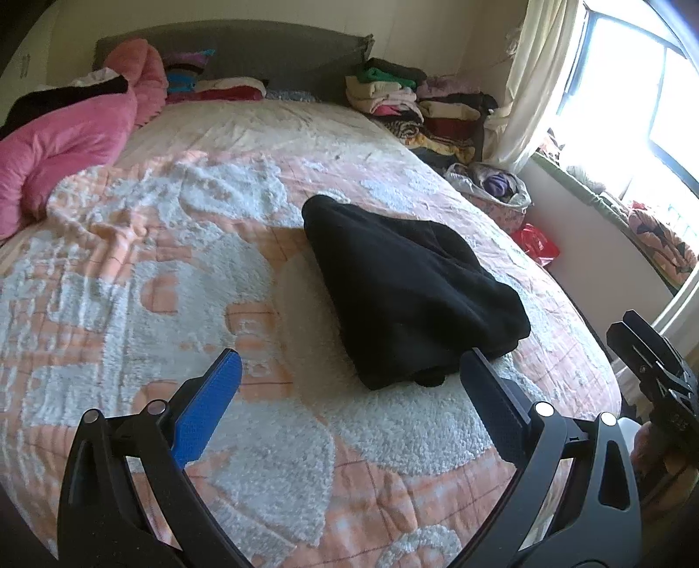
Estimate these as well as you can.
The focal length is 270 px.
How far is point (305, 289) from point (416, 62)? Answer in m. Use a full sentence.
As the crow flies, point (305, 289) to point (416, 62) is 2.495 meters.

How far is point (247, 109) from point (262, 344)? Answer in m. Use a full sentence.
As the crow flies, point (247, 109) to point (262, 344) is 1.241 meters.

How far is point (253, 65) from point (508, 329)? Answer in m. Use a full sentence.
As the crow flies, point (253, 65) to point (508, 329) is 1.956 meters.

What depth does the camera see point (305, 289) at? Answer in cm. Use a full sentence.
From the lens, point (305, 289) is about 27.8 centimeters away.

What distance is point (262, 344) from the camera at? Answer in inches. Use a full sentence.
The depth of point (262, 344) is 8.6 inches.

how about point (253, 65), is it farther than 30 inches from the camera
yep

